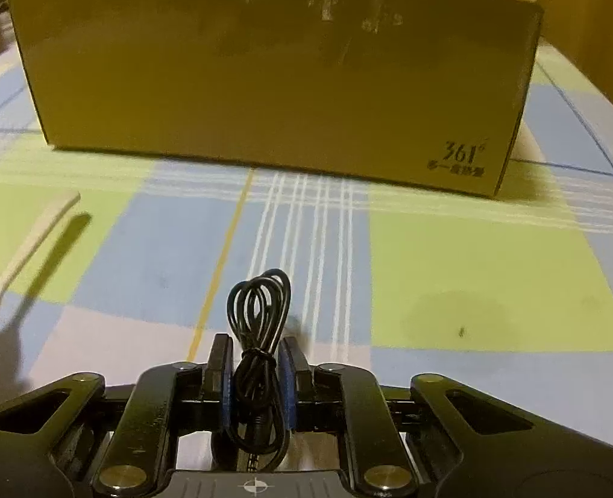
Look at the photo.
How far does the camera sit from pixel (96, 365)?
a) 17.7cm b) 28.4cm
a) 17.7cm
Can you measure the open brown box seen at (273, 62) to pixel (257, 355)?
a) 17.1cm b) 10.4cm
a) 17.1cm
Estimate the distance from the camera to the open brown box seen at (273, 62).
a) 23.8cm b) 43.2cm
a) 23.8cm
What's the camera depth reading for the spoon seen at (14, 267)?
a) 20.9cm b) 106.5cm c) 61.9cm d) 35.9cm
a) 20.9cm
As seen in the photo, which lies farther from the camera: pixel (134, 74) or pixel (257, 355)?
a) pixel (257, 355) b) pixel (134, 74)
b) pixel (134, 74)
